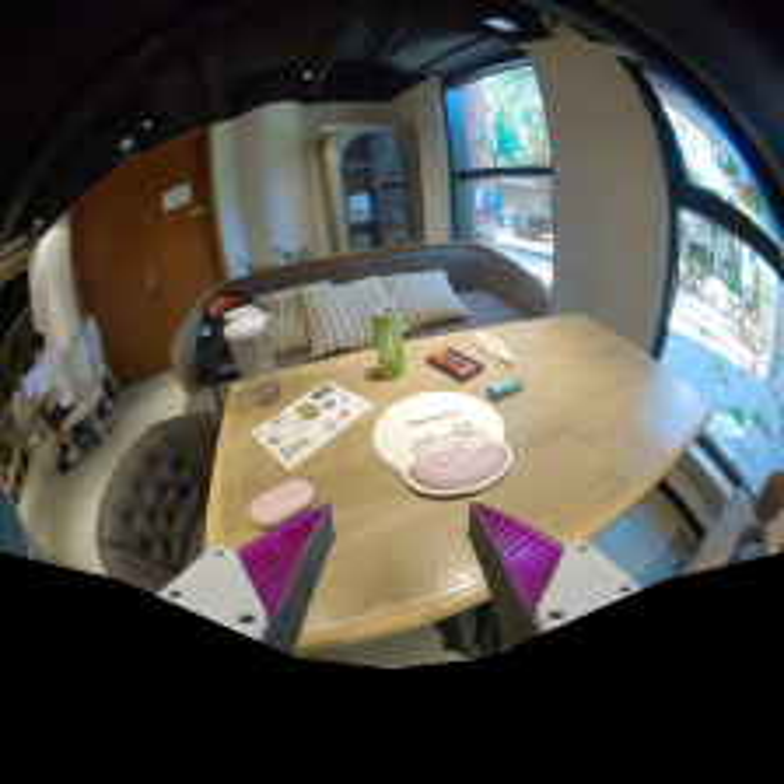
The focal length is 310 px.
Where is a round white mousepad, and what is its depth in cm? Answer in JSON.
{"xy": [439, 442], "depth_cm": 50.0}
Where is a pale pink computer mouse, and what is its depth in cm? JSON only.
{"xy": [274, 509], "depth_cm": 39.4}
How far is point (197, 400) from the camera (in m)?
1.123
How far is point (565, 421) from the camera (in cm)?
50.8
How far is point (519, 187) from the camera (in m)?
1.628
